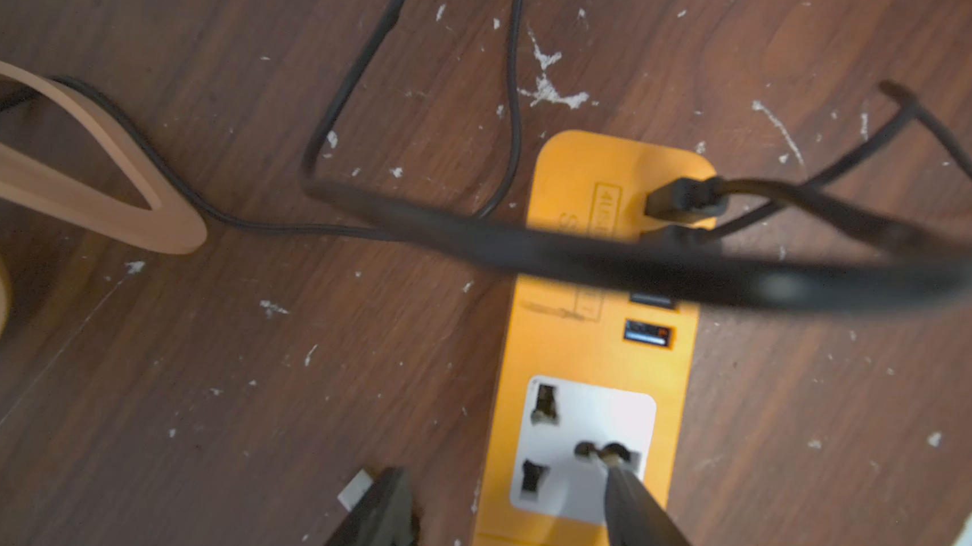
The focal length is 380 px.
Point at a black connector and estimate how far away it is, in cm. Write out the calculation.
Position in the image: (688, 200)
Edges: (645, 201), (726, 199)
Apparent size = √((726 − 645)² + (201 − 199)²) = 81 px
Actual size ≈ 2.0 cm
Distance from the camera = focal length × actual size / apparent size = 380 × 2.0 / 81 = 9.4 cm
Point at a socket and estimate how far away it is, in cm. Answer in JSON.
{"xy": [558, 475], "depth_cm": 10.1}
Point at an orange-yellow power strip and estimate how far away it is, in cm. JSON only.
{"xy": [597, 349], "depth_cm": 10.6}
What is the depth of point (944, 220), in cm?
14.2
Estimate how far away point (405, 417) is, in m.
0.136
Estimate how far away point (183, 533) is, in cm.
13.4
